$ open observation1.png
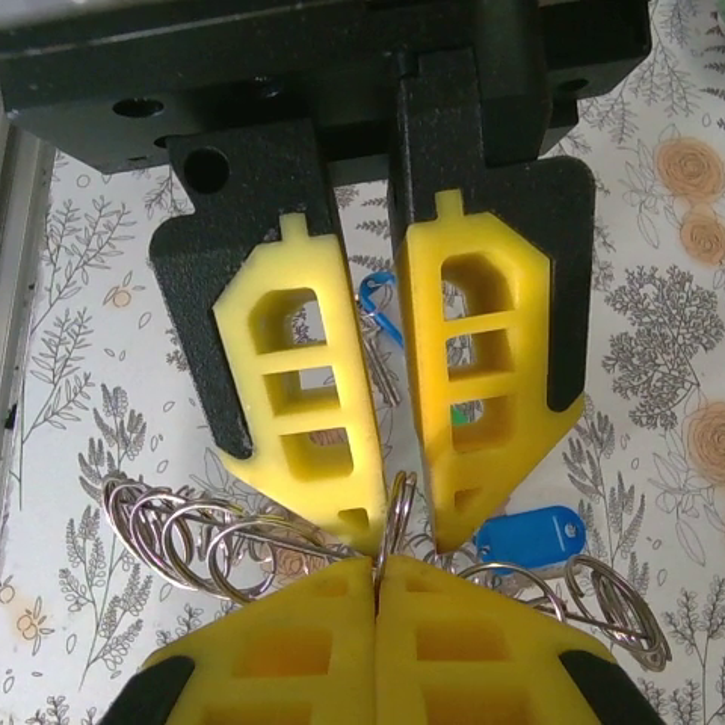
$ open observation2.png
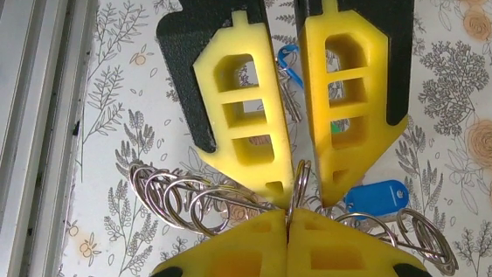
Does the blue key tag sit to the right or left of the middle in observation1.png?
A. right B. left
A. right
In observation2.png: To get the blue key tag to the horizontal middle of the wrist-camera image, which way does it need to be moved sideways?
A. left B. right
A. left
